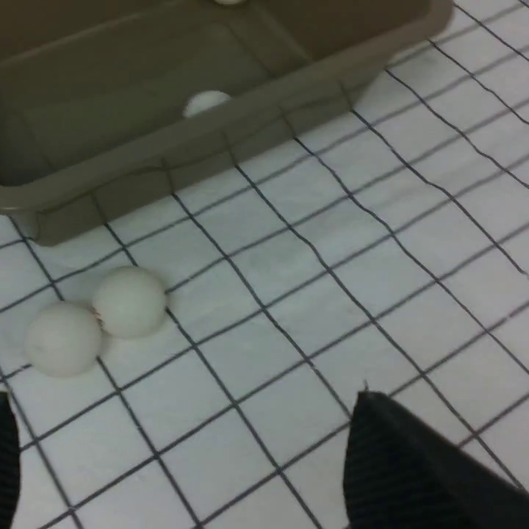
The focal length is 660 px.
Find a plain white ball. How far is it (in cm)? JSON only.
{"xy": [65, 333], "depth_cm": 33.2}
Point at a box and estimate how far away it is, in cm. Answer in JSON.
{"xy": [51, 83], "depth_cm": 47.7}
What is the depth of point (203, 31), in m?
0.511
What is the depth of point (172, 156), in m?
0.367
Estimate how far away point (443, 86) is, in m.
0.484
